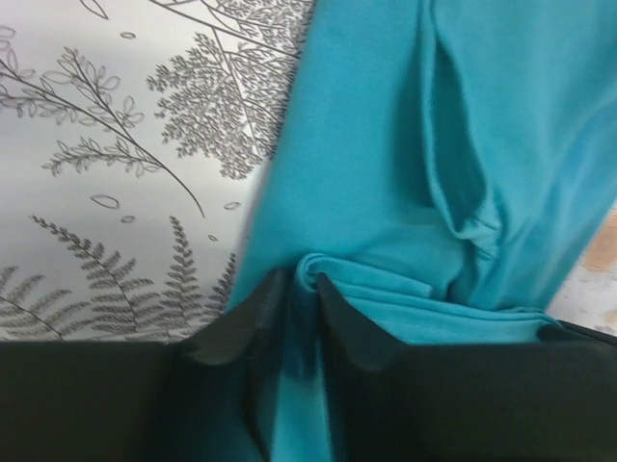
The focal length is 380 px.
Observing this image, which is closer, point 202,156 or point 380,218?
point 202,156

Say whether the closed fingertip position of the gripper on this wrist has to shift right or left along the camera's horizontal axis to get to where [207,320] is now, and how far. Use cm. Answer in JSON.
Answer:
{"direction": "left", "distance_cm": 3.8}

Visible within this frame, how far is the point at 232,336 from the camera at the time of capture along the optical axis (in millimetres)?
83

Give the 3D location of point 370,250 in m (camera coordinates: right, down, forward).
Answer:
(0.030, 0.007, 0.164)

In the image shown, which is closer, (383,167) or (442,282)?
(383,167)

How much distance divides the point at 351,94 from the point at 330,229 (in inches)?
2.04

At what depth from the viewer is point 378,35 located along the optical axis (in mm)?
134

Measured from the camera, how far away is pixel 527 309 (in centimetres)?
22.0

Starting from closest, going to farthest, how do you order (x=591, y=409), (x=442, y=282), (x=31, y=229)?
(x=591, y=409) < (x=31, y=229) < (x=442, y=282)

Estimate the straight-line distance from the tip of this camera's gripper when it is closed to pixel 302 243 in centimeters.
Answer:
1.4

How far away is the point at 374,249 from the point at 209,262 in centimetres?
7.0

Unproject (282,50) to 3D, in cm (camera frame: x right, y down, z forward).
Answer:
(-0.6, -6.5, 13.2)

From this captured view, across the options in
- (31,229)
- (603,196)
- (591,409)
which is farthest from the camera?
(603,196)

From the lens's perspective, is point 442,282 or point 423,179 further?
point 442,282

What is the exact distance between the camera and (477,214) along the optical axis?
0.14 meters

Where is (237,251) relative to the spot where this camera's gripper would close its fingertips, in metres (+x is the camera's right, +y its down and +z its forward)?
(-0.024, -0.011, 0.003)

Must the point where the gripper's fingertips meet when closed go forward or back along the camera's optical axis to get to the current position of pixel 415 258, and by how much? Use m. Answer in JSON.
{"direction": "forward", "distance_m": 0.022}

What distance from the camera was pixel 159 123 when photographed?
0.13 metres

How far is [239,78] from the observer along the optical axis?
0.13 metres

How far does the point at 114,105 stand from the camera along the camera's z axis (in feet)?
0.39

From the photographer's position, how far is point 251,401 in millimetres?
59

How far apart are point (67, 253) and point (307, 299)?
8.6 centimetres

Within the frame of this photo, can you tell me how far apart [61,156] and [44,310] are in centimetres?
5.6

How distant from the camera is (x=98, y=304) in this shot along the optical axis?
13.9 cm

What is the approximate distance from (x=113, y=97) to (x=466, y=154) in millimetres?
124

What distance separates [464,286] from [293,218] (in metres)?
0.09

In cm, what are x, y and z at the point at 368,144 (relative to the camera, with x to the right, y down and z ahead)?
(2.7, -3.5, 14.8)
